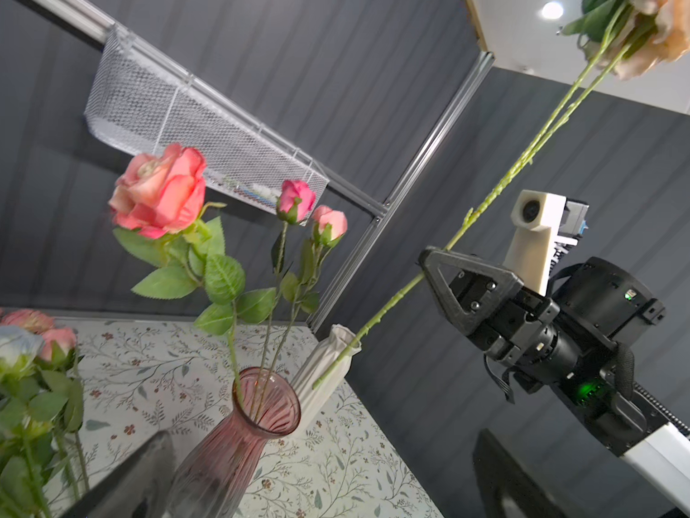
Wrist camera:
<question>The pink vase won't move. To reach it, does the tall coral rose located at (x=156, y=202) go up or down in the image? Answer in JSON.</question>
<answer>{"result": "down"}</answer>
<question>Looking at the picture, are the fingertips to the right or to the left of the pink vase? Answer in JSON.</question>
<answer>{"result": "right"}</answer>
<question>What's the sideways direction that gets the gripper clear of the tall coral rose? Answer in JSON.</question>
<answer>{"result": "right"}</answer>
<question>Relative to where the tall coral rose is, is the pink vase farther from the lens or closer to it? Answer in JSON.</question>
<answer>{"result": "farther"}</answer>
